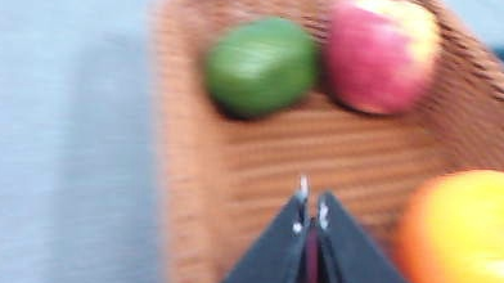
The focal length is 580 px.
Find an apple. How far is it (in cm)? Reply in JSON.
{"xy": [382, 46], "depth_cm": 33.9}
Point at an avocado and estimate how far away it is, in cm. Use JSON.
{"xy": [262, 64], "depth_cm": 33.9}
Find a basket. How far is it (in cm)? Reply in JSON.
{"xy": [233, 171], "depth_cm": 32.5}
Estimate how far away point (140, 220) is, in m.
0.308
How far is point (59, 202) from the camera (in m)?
0.315
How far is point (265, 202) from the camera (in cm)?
31.1
